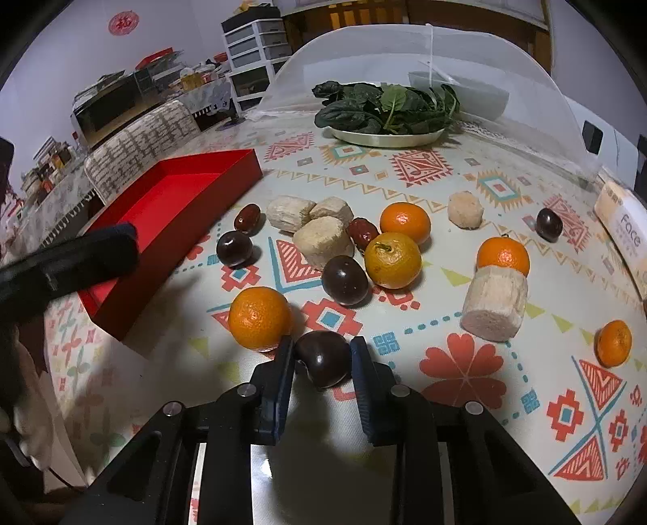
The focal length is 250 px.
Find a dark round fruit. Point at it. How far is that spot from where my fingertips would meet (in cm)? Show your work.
Where the fingertips would meet: at (322, 346), depth ≈ 12.9 cm
Dark round fruit: at (322, 360), depth ≈ 11.1 cm
Forward = object depth - fingertip depth = 11.1 - 12.9 = -1.8 cm
Right of the fingertips ≈ 0.0 cm
Down from the fingertips ≈ 0.1 cm
Straight-line distance = √(forward² + right² + down²) = √((-1.8)² + 0.0² + 0.1²) = 1.8 cm
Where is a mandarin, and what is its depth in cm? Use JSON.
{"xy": [260, 318], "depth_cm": 11.9}
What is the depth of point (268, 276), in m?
0.172
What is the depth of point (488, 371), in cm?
10.6
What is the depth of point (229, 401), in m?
0.071
